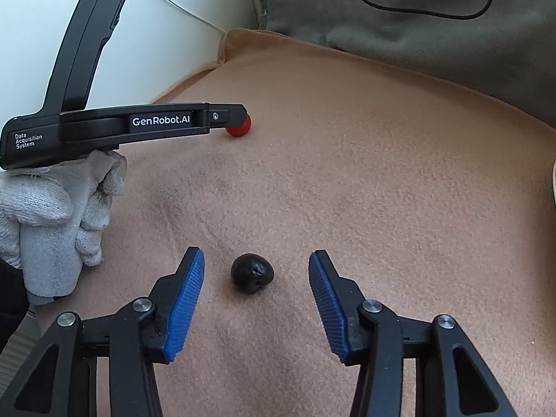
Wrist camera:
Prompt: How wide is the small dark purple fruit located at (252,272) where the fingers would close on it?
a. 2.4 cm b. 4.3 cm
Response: a

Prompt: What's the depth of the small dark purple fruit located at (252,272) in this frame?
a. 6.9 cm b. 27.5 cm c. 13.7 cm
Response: c

